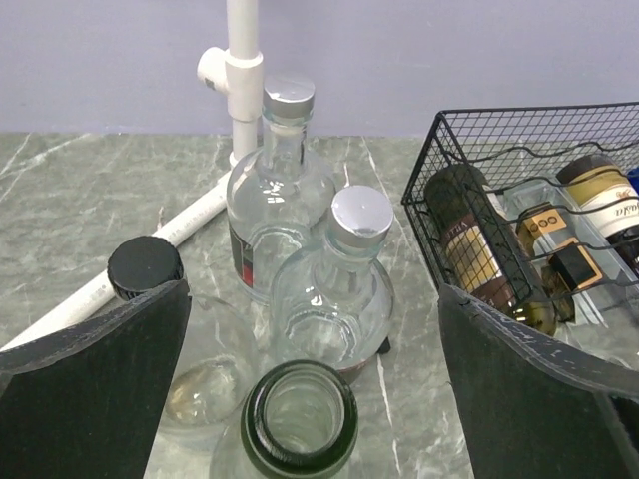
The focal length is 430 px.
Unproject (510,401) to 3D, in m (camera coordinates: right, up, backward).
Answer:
(0.041, -0.034, -0.090)

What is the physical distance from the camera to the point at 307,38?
477 millimetres

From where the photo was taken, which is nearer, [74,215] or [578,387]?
[578,387]

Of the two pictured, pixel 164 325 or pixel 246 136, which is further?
pixel 246 136

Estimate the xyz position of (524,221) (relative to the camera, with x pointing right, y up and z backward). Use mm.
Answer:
(230, 21, -475)

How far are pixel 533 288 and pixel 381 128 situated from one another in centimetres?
30.0

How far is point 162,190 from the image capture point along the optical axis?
20.08 inches

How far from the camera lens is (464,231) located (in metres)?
0.437

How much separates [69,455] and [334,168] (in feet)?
1.638

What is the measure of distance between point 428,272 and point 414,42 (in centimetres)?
26.5

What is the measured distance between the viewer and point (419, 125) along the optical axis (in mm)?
596

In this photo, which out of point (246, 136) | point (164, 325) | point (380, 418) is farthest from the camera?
point (246, 136)

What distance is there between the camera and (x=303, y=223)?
337 millimetres

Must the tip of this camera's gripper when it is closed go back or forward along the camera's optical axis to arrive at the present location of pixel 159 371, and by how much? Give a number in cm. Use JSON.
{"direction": "back", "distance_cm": 2.5}

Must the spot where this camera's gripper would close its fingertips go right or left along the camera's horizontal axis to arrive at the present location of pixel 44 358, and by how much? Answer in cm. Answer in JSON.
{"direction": "left", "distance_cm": 5.0}

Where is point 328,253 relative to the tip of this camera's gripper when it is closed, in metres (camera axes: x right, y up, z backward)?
(0.008, 0.010, -0.094)

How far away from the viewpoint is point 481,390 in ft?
0.348

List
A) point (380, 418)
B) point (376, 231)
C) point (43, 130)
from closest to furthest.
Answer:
point (376, 231) < point (380, 418) < point (43, 130)

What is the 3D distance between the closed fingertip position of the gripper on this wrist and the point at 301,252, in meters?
0.148

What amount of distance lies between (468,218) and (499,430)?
0.370 metres

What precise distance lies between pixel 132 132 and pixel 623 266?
58.0cm

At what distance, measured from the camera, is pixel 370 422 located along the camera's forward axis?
393mm

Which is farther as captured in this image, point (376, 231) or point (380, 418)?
point (380, 418)

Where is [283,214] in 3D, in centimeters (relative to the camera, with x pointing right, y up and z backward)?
(-2.8, 2.0, -33.3)

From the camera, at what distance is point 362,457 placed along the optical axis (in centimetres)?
37.7

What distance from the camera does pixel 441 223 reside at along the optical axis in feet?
1.535

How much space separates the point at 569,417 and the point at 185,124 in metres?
0.555
